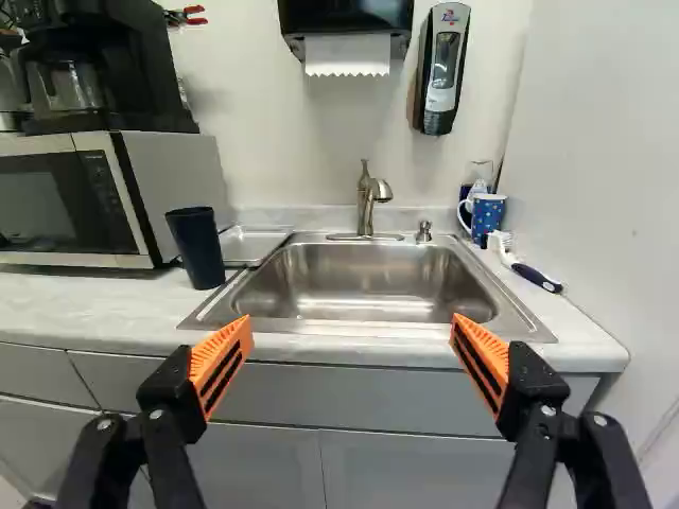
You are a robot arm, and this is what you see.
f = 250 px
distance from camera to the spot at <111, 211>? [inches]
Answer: About 21.1 inches from the camera.
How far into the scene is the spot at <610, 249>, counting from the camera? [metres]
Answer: It's 0.407 metres away.
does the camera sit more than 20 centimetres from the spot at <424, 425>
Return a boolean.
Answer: True
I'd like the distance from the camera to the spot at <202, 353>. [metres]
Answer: Maybe 0.136 metres.
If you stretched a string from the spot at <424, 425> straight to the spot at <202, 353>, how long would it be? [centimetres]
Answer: Looks like 42.5 centimetres.
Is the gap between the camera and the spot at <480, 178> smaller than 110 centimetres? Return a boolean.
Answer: True
